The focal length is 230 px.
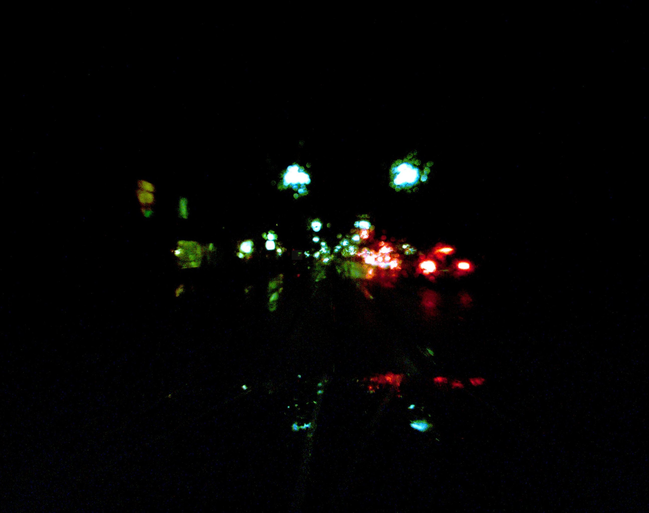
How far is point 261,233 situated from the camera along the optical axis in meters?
41.7

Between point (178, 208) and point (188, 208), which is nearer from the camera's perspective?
point (178, 208)

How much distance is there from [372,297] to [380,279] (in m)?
7.17

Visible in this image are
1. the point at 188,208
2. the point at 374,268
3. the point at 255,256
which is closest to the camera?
the point at 188,208

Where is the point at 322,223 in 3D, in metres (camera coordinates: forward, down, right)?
(49.35, -7.66, -0.80)

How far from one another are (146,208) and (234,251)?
13998 mm

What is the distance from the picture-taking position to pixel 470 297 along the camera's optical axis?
404 inches

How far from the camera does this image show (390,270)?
25.2m

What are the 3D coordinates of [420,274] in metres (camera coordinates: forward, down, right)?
(11.91, 0.82, 4.93)

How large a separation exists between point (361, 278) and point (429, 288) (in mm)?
6001

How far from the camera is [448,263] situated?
10.4 meters

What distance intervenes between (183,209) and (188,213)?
85.3 inches

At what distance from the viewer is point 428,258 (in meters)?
10.9

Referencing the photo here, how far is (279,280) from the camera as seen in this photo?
709 inches

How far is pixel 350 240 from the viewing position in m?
60.1

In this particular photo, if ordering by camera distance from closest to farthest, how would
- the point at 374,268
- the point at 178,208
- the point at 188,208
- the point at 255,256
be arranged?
the point at 178,208, the point at 188,208, the point at 374,268, the point at 255,256

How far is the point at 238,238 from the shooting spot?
102 ft

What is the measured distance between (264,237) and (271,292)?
33.7 metres

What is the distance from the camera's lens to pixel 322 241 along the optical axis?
58.8m

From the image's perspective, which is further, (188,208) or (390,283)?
(188,208)

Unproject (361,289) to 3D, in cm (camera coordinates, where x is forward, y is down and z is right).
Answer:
(1134, 151, 176)

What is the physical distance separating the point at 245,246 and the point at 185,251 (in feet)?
44.8
